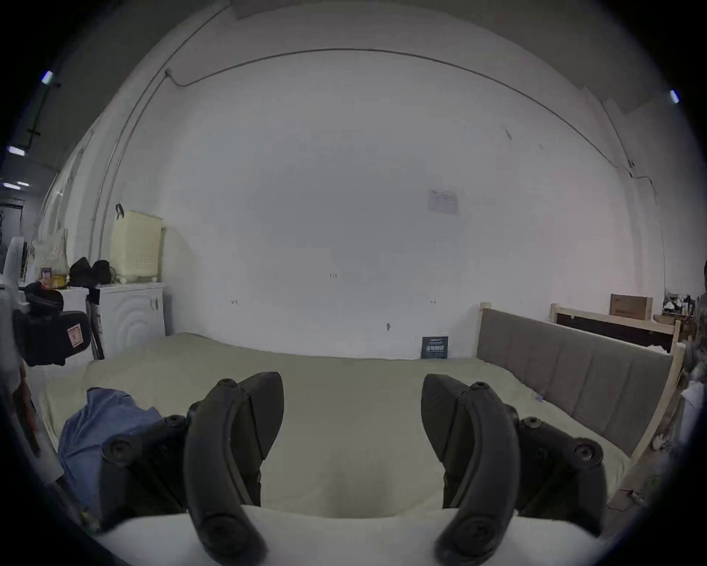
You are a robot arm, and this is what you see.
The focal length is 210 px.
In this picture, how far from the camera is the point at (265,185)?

119.7 cm

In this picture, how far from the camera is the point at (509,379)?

70.2 cm

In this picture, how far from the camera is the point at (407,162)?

118.9 cm

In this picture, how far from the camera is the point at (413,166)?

118.9 cm

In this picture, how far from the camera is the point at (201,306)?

121.0 cm

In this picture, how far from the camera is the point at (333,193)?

119.8 cm

